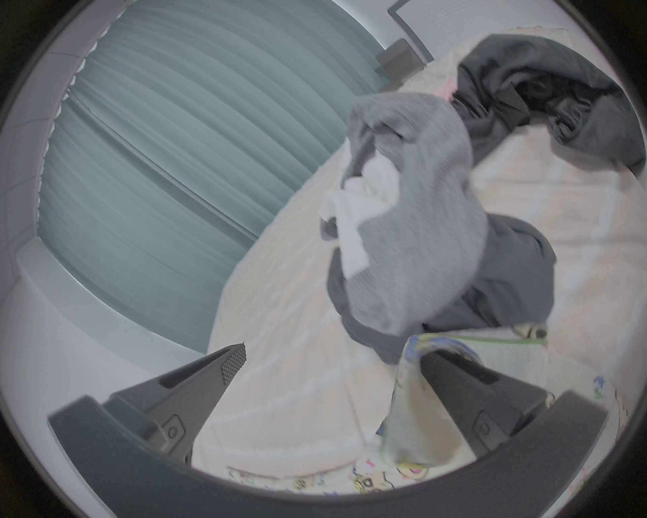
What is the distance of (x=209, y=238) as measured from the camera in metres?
1.101

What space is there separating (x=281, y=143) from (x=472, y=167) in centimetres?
111.8

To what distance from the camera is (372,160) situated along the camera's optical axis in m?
0.169

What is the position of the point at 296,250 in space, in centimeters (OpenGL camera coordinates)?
(-7.1, 2.3, -45.4)

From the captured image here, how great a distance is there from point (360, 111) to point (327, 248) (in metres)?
0.239

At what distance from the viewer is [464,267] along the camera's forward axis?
0.087m

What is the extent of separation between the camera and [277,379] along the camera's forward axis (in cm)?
24.2

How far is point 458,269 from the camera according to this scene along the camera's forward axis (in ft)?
0.288

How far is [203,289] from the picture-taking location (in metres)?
1.281

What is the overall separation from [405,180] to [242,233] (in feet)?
4.006

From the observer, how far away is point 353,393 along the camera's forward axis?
152 millimetres

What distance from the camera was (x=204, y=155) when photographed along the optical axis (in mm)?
834

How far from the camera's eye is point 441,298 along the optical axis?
0.094 metres

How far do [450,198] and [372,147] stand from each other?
14.5cm

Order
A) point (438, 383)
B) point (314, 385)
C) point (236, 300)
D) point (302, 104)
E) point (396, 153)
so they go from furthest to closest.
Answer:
point (302, 104) > point (236, 300) > point (314, 385) > point (396, 153) > point (438, 383)

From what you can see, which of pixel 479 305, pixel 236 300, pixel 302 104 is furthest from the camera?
pixel 302 104

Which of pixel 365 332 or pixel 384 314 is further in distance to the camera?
pixel 365 332

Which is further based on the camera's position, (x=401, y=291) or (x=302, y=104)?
(x=302, y=104)

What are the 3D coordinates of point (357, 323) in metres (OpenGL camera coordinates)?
(0.034, -0.062, -0.162)

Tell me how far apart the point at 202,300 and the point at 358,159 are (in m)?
1.649

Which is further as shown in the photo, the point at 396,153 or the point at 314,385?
the point at 314,385

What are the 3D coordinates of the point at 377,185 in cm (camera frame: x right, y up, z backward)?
(5.1, 7.0, -15.4)

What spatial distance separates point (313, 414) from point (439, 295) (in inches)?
7.76
